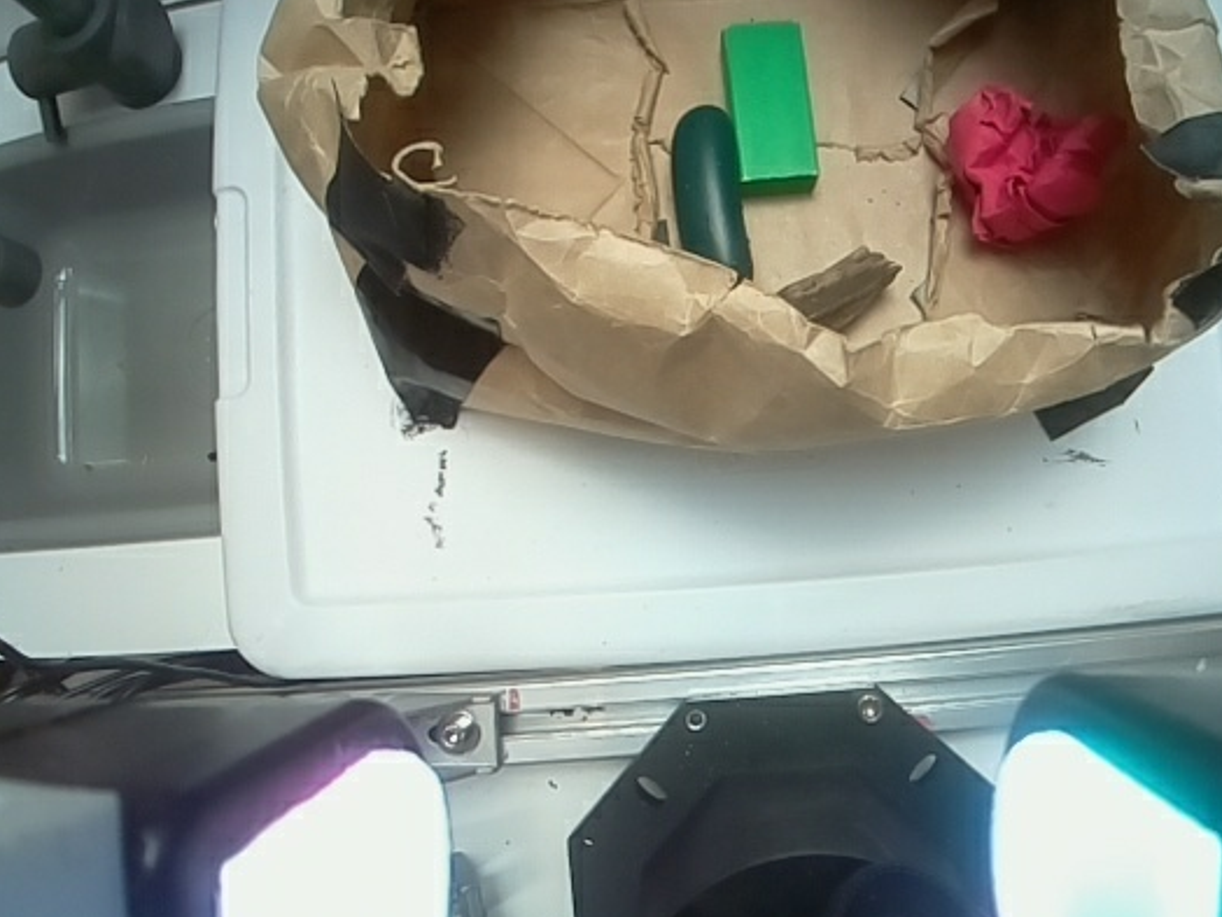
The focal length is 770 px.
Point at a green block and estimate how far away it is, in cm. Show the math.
Location: (766, 73)
Edge pixels: (760, 24), (779, 191)
Apparent span = √((779 − 760)² + (191 − 24)²) = 168 px
Real span ≈ 6.3 cm
Distance from the camera = focal length × real span ÷ apparent span = 770 × 6.3 ÷ 168 = 28.9 cm
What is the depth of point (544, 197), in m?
0.287
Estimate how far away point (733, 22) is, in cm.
28.9
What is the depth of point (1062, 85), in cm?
27.5
